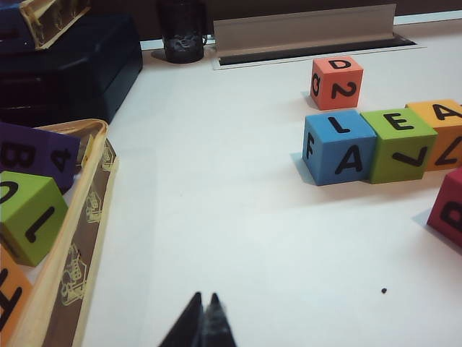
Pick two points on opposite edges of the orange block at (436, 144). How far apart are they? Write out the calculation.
True span ~ 6.9 cm
Opposite edges: (432, 100), (439, 170)
Span in the image = sqrt((439 - 432)**2 + (170 - 100)**2) = 70 px
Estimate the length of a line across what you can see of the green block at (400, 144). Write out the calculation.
True span ~ 6.9 cm
Opposite edges: (397, 109), (404, 180)
Span in the image = sqrt((404 - 397)**2 + (180 - 109)**2) = 71 px
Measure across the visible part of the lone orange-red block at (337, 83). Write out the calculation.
True span ~ 6.4 cm
Opposite edges: (311, 83), (361, 83)
Span in the image = 361 - 311 = 50 px
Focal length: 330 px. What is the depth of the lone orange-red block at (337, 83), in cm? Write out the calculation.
Depth = focal length * true span / span in the image = 330 * 6.4 / 50 = 42.2 cm
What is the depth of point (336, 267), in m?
0.242
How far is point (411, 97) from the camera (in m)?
0.453
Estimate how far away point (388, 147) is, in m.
0.288
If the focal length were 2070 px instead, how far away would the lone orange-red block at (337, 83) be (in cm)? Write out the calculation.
Depth = focal length * true span / span in the image = 2070 * 6.4 / 50 = 265.0 cm
